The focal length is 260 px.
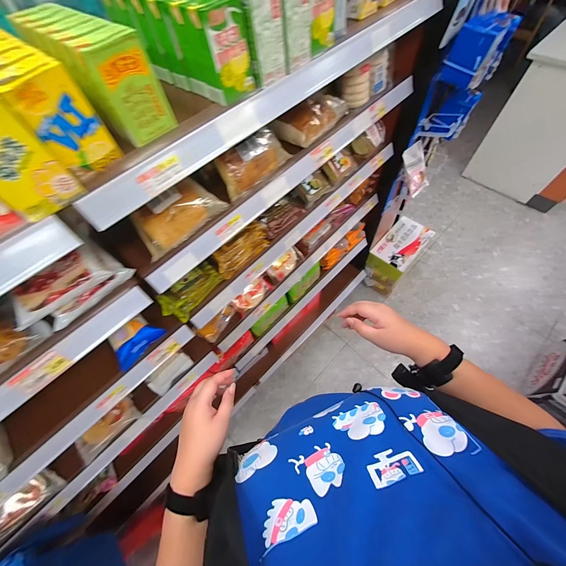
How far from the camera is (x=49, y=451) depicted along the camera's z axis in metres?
0.537

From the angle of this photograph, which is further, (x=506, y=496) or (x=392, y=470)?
(x=392, y=470)

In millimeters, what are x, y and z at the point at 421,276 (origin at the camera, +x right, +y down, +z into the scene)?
(866, -38, 1623)

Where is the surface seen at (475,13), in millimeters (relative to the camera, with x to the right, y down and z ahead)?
(496, -695, 668)

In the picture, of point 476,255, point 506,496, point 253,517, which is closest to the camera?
point 506,496

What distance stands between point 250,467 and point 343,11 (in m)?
0.733

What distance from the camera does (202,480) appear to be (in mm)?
368

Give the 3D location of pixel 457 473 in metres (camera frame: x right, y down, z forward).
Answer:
(0.148, 0.161, 0.219)

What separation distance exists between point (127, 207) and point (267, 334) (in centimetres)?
85.6

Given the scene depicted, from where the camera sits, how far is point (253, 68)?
39.2 cm

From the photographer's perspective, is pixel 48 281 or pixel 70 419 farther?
pixel 70 419

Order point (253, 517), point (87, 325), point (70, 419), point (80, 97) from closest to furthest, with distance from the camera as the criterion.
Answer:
point (253, 517) → point (80, 97) → point (87, 325) → point (70, 419)

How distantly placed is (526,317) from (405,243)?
74.9 cm

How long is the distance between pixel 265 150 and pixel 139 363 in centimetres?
53.7

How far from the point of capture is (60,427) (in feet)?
1.808

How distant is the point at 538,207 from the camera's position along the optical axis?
1.815 m

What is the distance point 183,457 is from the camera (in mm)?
382

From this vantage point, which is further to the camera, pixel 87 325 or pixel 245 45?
pixel 87 325

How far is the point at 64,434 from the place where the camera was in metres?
0.551

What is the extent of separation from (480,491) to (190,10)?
573 mm

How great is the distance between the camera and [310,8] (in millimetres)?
407

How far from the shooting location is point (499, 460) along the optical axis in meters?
0.220

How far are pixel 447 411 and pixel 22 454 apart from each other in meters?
0.764
